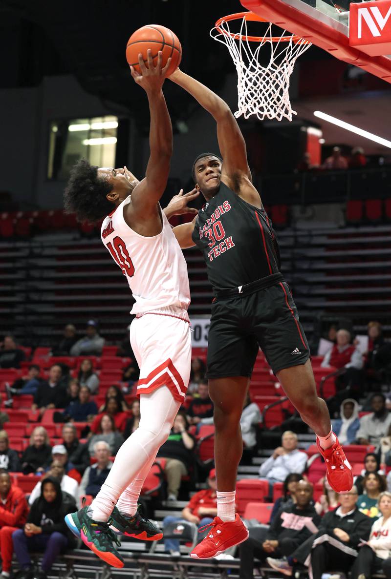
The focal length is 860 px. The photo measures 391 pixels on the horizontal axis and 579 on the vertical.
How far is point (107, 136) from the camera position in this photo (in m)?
22.9

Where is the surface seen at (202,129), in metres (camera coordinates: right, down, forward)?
(0.16, -3.97, 21.22)

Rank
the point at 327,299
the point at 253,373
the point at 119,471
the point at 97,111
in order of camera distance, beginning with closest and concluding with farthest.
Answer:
the point at 119,471, the point at 253,373, the point at 327,299, the point at 97,111

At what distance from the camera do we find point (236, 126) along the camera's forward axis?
4.48 metres

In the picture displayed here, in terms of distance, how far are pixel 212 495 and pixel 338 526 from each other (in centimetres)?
194

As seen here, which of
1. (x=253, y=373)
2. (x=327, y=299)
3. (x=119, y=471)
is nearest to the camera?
(x=119, y=471)

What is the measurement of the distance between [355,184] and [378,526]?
36.6ft

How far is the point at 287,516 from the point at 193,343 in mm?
6078

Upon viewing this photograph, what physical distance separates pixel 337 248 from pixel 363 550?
1078 cm

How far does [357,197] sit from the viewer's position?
18.7 meters

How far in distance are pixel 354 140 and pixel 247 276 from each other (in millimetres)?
20342

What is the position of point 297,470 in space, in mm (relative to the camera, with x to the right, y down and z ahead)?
(1261, 2229, 10555)

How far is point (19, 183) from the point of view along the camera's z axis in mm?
23750

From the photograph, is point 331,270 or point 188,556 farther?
point 331,270

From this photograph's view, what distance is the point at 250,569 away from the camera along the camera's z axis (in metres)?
9.05

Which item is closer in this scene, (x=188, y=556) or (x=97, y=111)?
(x=188, y=556)

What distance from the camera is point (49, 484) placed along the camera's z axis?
10055 mm

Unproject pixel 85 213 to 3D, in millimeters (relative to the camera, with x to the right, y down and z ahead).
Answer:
(-583, -404, 4555)

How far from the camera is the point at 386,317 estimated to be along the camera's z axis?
15.9 meters

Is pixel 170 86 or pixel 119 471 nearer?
pixel 119 471

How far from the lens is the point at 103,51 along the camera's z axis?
2048cm

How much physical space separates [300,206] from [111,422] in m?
9.55

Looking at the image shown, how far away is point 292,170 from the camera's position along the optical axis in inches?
860
